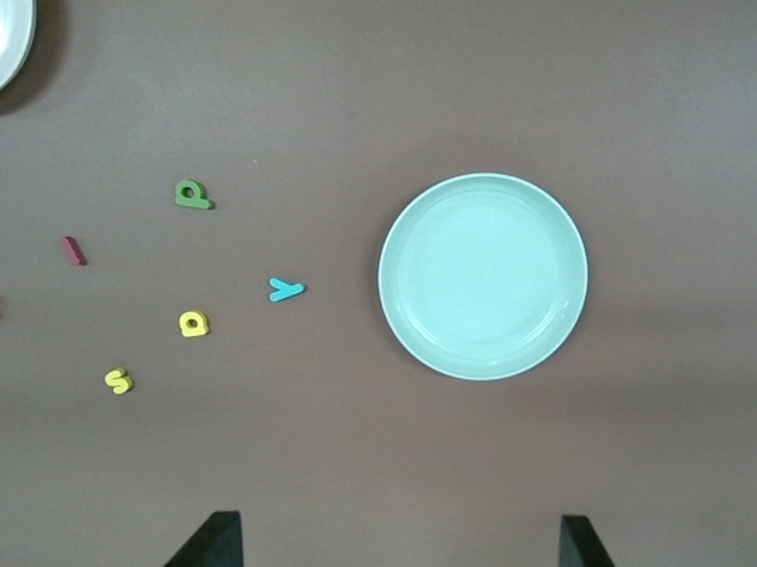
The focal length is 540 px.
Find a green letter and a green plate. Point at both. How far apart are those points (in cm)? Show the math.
Green letter: pixel (195, 196), depth ≈ 51.0 cm
Green plate: pixel (483, 276), depth ≈ 53.4 cm
Offset across the image ≈ 28.4 cm
Depth offset = 53.4 − 51.0 = 2.4 cm
Straight-line distance = √(offset across the image² + depth offset²) = √(28.4² + 2.4²) = 28.5 cm
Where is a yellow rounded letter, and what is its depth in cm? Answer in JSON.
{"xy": [195, 324], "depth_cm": 54.9}
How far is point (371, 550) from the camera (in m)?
0.617
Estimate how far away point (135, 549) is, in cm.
61.5
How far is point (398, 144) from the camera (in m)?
0.506
